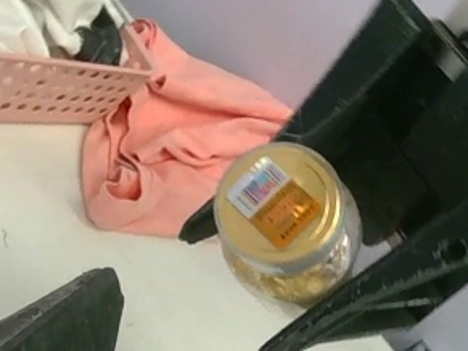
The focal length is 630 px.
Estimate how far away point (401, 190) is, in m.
0.258
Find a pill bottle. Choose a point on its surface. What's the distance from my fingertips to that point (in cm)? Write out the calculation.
Where the fingertips would meet: at (298, 279), depth ~ 14.9 cm
Pill bottle: at (287, 214), depth ~ 18.9 cm
Ahead = object depth - fingertip depth = 18.9 - 14.9 = 4.0 cm
Right of the fingertips ~ -0.4 cm
Down from the fingertips ~ -1.4 cm
Distance = sqrt(ahead**2 + right**2 + down**2) = sqrt(4.0**2 + (-0.4)**2 + (-1.4)**2) = 4.3 cm
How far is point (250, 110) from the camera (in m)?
0.717
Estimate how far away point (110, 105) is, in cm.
58.6
